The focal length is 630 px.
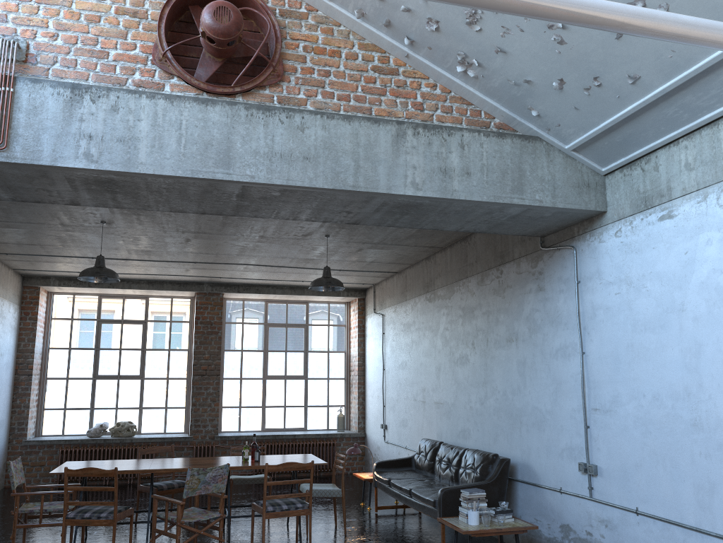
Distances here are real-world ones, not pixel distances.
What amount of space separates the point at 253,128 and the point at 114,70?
3.85 ft

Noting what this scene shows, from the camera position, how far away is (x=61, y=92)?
15.4 ft

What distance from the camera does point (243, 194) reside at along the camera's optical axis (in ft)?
17.4

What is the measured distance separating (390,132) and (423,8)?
3.31ft

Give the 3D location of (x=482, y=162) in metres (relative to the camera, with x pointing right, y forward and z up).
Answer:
(1.08, 5.58, 0.97)

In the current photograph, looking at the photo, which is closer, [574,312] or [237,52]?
[237,52]

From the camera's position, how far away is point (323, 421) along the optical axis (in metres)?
13.9

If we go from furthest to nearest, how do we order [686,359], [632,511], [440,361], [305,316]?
[305,316] > [440,361] > [632,511] > [686,359]

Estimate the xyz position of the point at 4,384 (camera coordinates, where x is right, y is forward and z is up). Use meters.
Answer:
(-6.33, 11.10, -2.01)

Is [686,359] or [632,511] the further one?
[632,511]

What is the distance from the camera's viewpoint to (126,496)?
34.3ft

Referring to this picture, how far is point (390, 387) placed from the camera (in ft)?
38.6

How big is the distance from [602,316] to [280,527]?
4982 mm

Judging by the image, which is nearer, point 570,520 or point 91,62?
point 91,62

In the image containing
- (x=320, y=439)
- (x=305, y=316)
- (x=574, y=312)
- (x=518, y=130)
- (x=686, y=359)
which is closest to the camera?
(x=686, y=359)

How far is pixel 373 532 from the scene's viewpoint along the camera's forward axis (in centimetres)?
792

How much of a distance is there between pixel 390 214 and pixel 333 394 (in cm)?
880

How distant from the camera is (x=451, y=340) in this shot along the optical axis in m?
9.16

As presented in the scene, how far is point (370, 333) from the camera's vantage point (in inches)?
522

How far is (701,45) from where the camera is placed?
228 centimetres

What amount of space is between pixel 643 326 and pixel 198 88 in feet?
13.8

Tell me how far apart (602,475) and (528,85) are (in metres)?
3.56

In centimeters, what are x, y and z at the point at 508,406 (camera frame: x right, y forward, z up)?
(175, 748, -161)
